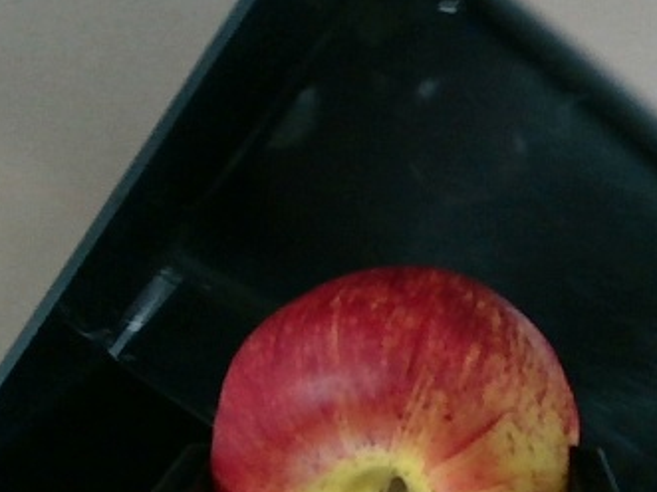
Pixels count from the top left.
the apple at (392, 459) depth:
13.3 cm
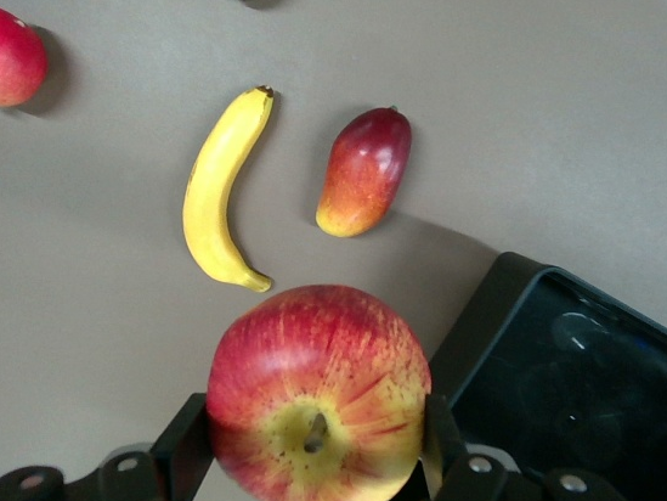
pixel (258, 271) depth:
47.8 cm
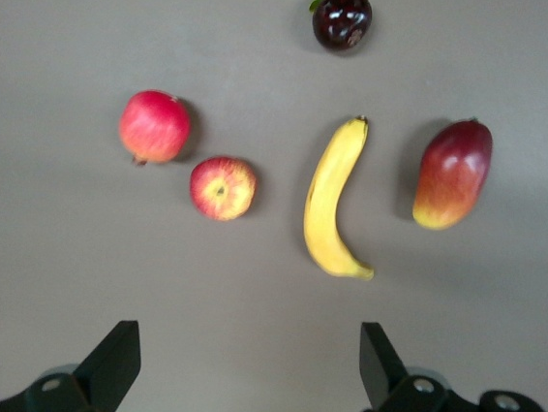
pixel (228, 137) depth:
45.7 cm
